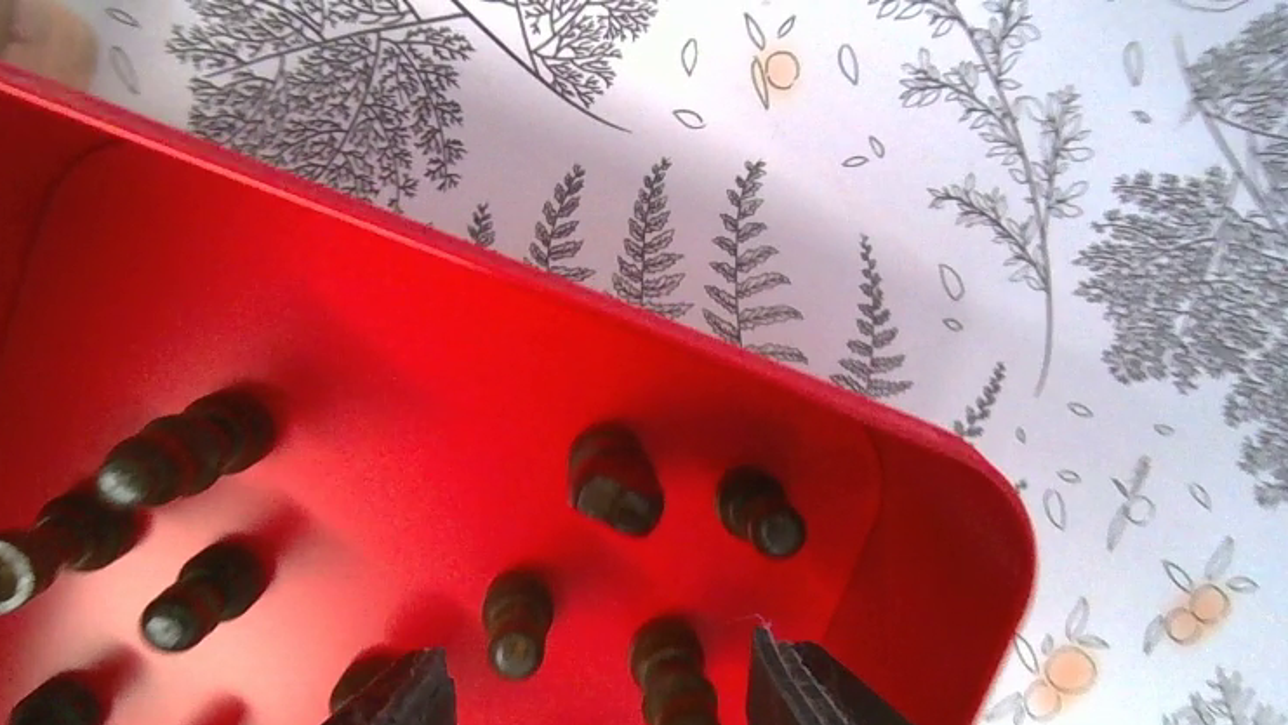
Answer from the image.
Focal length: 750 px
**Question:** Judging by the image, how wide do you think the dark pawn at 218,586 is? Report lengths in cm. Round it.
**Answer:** 1 centimetre.

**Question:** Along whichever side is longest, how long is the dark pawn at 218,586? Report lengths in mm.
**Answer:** 27 millimetres.

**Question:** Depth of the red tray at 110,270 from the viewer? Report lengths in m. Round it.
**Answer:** 0.15 metres.

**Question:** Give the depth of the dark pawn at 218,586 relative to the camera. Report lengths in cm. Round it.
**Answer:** 14 centimetres.

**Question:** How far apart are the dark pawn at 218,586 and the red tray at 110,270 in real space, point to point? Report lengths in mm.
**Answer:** 66 millimetres.

